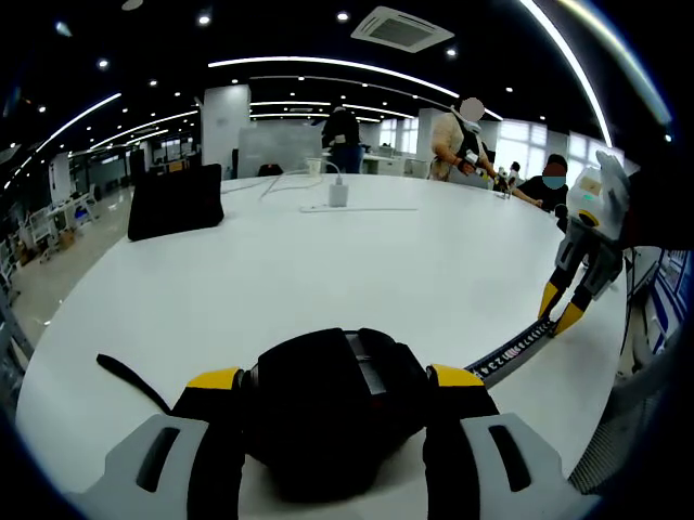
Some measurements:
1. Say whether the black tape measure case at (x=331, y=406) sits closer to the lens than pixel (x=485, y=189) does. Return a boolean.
true
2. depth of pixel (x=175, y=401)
11.2 cm
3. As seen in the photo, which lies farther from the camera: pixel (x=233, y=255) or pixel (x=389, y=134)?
pixel (x=389, y=134)
